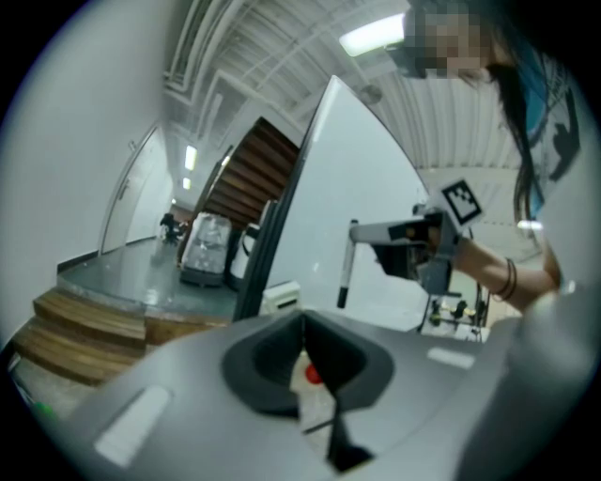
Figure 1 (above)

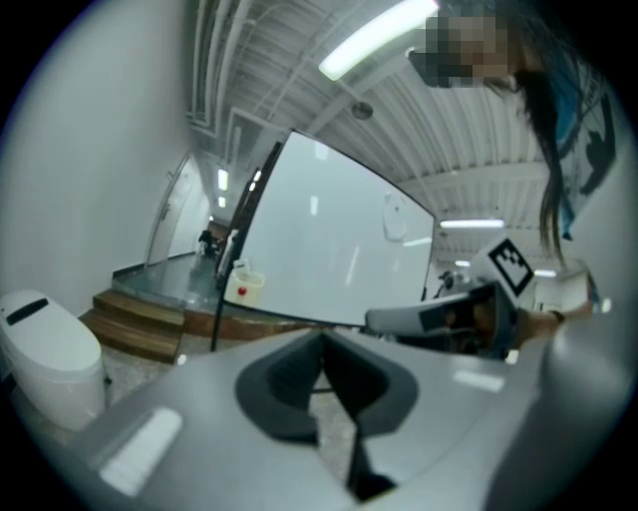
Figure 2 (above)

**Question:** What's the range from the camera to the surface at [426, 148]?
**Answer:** about 149 centimeters

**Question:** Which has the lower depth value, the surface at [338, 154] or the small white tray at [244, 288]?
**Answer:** the small white tray at [244, 288]

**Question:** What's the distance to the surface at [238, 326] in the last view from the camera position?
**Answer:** about 149 centimeters

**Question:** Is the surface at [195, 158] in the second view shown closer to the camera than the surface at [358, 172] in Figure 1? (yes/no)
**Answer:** no

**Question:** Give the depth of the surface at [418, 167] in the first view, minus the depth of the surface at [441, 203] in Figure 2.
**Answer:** -67 centimeters

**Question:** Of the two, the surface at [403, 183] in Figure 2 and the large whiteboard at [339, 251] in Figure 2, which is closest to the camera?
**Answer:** the large whiteboard at [339, 251] in Figure 2

